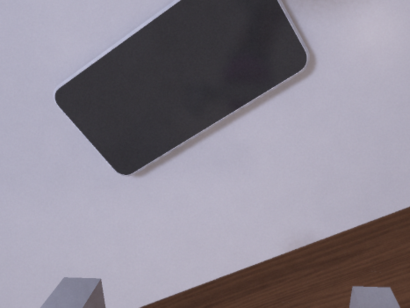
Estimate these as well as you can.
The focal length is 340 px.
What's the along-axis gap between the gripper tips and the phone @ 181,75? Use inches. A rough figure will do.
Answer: Estimated 5 in.
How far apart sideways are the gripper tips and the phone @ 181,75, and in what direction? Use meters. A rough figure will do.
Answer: About 0.04 m to the left.
